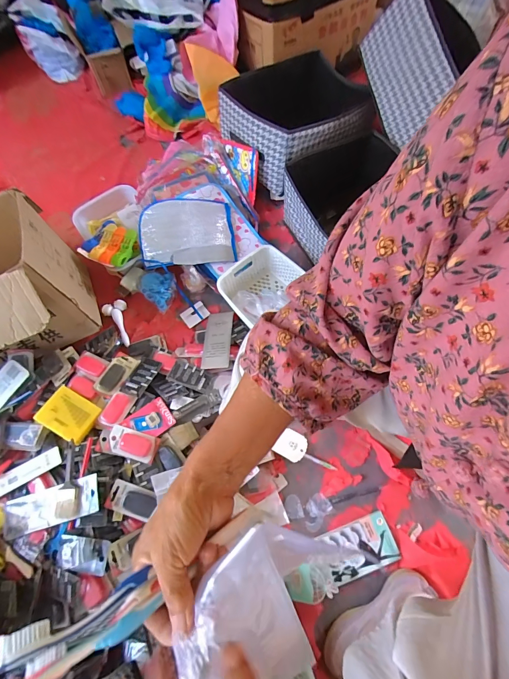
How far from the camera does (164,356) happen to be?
818 mm

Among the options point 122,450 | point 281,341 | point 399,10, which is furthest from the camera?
point 399,10

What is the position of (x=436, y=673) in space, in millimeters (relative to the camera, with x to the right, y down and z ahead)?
(179, 327, 312)

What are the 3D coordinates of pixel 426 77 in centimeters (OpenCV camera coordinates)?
(42.3, -64.6, 78.6)

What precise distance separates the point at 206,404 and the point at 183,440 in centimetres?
9.6

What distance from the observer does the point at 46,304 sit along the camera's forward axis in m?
0.730

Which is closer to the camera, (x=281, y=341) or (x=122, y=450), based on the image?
(x=281, y=341)

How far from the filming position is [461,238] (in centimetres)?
17.7

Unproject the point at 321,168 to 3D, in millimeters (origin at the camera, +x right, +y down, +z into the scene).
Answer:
(182, -461, 861)

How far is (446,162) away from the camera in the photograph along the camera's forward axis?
155 millimetres

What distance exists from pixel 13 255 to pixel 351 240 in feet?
3.166

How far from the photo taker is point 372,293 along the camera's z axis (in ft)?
0.755

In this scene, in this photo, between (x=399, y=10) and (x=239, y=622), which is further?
(x=399, y=10)

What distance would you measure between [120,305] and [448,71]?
39.34 inches

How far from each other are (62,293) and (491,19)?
1.452 metres

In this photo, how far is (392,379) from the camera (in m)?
0.296

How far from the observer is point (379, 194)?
0.689ft

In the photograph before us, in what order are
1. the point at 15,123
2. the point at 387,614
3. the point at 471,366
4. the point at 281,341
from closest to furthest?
1. the point at 471,366
2. the point at 281,341
3. the point at 387,614
4. the point at 15,123

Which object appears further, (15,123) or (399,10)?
(15,123)

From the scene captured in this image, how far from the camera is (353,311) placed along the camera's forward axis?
0.280m

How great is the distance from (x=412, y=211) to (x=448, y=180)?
3.0 cm

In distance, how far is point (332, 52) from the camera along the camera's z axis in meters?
1.095

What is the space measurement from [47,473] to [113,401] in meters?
0.197
